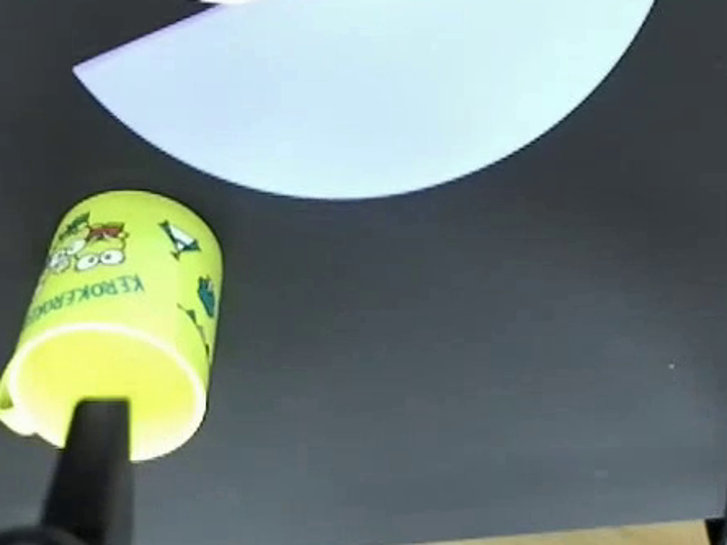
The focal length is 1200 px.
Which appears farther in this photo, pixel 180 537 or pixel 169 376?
pixel 180 537

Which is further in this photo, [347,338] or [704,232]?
[347,338]

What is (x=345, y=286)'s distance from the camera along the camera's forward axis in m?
0.597

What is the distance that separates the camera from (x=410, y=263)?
0.587 meters

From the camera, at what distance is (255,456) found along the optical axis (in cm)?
68.2

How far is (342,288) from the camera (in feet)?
1.964

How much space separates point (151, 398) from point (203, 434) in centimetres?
15.6

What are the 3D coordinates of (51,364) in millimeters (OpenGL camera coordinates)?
(-136, -40, -509)

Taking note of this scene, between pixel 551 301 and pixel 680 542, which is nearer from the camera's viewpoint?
pixel 551 301

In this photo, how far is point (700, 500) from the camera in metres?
0.702

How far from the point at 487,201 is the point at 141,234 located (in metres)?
0.160

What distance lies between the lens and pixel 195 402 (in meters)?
0.515

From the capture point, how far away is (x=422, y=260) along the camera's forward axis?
586 mm

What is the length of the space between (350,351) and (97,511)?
0.503 meters

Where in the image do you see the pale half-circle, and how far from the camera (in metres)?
(433, 51), 0.511 metres

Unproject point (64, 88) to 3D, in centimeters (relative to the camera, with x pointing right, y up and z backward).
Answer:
(-13.3, 8.1, -52.2)

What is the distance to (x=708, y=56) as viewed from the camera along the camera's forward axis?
515 mm

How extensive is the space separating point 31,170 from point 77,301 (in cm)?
8.5
